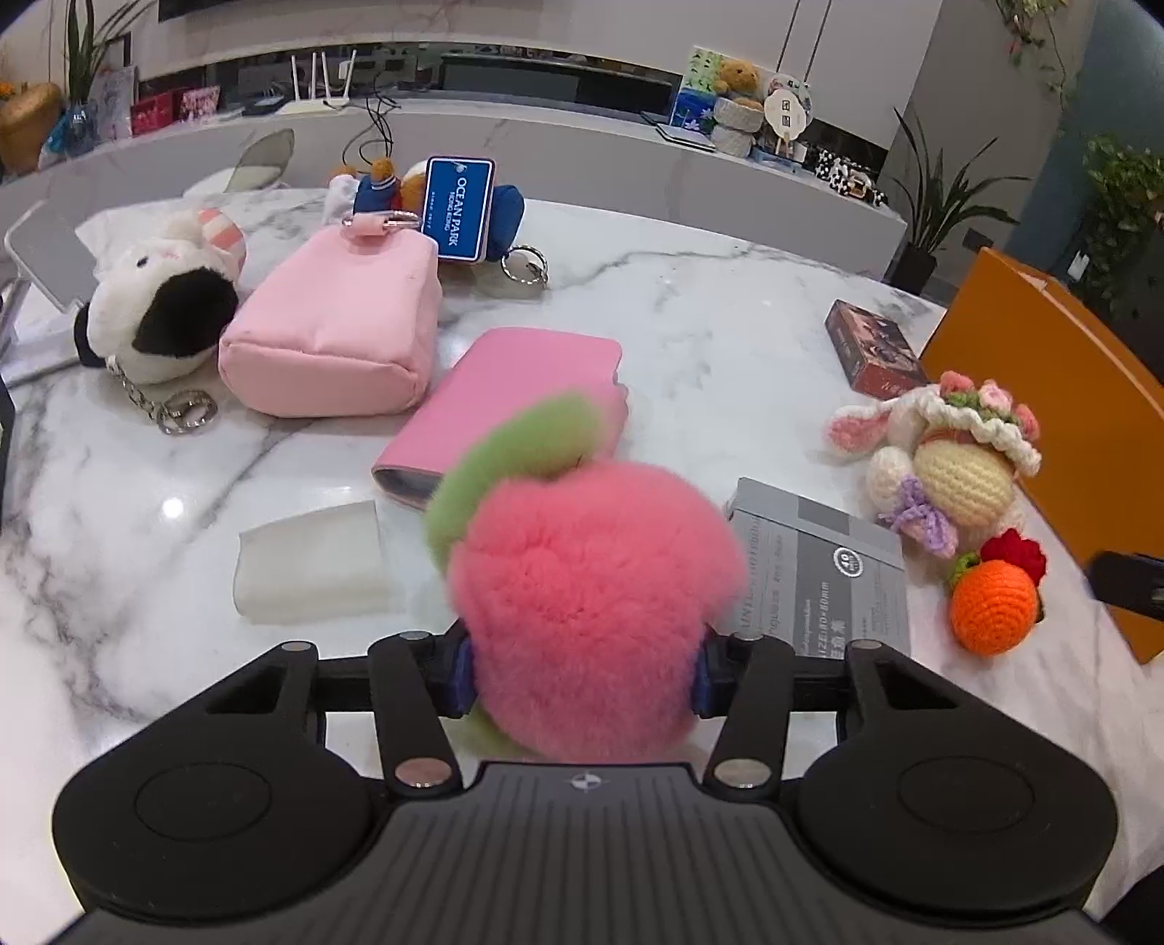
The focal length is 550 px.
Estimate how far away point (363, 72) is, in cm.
111.2
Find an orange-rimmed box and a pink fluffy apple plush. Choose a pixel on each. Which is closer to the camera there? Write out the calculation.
Orange-rimmed box: pixel (1012, 326), depth: about 27.3 cm
Pink fluffy apple plush: pixel (588, 572), depth: about 11.1 cm
Depths: 11.1 < 27.3
Closer: pink fluffy apple plush
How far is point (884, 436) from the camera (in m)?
0.245
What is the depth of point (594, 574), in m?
0.111
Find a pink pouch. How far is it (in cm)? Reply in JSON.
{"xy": [337, 333], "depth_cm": 19.0}
